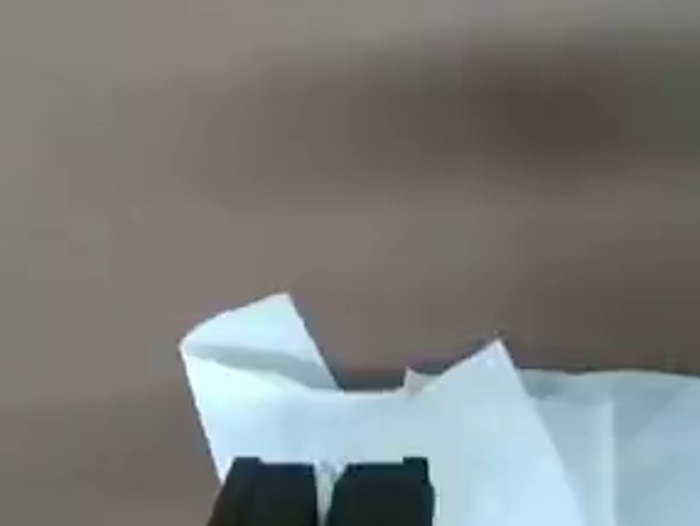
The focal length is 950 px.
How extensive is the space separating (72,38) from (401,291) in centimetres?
9.7

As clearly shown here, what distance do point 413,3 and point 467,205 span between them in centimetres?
4.6

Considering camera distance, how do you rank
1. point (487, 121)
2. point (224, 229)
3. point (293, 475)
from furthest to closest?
point (224, 229)
point (487, 121)
point (293, 475)

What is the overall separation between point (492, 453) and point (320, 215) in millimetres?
69

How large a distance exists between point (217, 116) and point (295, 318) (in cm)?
5.1

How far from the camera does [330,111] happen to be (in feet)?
0.705

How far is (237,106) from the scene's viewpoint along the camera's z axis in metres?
0.219

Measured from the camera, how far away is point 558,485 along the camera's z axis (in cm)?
22.6

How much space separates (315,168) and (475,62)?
44 mm

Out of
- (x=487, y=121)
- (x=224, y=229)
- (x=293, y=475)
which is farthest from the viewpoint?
(x=224, y=229)

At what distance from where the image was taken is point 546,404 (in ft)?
0.728

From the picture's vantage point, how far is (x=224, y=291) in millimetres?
232

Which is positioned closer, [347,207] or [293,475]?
[293,475]

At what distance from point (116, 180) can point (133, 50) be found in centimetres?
3.2

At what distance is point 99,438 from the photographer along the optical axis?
0.251 metres

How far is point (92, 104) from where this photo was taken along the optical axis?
0.226 metres

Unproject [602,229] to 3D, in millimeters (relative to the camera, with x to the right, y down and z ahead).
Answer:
(56, -7, 209)

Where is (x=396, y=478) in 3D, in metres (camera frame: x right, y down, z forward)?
(0.007, 0.031, 0.139)

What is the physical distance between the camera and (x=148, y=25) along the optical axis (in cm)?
21.8

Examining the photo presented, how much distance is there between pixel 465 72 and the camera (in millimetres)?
206

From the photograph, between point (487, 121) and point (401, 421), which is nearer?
point (487, 121)

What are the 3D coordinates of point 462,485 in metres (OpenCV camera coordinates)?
(0.027, 0.053, 0.229)
